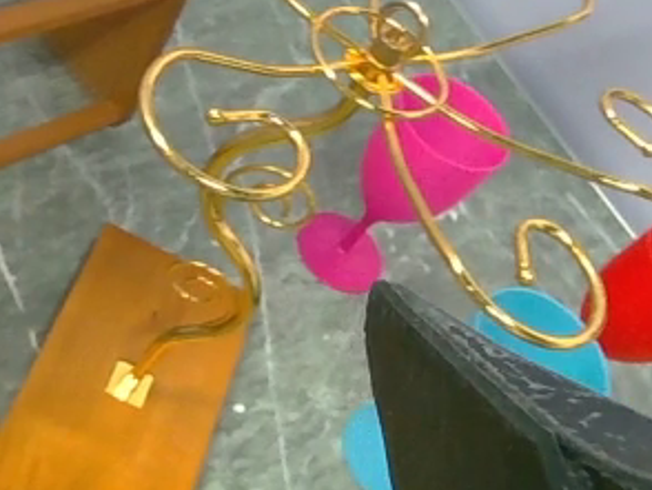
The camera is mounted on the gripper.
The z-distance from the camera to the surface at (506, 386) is 4.2 in.
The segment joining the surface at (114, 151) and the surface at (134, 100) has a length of 1.7 in.
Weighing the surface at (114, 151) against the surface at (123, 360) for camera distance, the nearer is the surface at (123, 360).
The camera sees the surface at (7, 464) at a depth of 18.8 in.
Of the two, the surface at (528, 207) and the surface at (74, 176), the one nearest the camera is the surface at (74, 176).
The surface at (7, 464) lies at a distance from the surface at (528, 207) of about 21.6 in.
